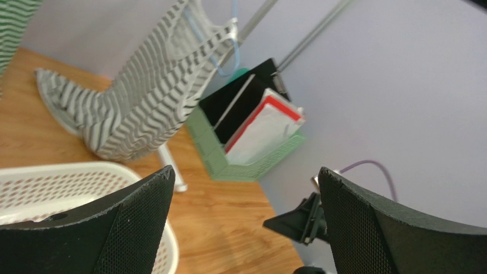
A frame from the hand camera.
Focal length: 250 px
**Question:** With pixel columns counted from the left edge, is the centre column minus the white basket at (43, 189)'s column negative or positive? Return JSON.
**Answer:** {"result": "positive"}

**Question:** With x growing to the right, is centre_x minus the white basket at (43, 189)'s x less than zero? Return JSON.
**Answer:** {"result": "no"}

